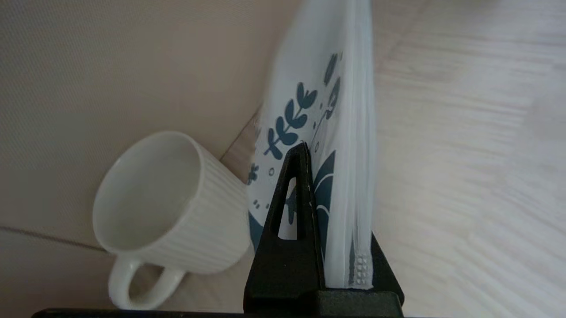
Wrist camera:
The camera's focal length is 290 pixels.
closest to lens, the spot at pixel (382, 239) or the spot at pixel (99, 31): spot at pixel (99, 31)
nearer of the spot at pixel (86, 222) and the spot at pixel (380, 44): spot at pixel (86, 222)
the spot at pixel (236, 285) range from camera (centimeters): 24
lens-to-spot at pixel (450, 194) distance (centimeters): 22
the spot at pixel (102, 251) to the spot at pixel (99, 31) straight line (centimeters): 18
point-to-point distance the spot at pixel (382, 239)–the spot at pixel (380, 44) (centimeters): 22
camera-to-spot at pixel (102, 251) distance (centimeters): 24
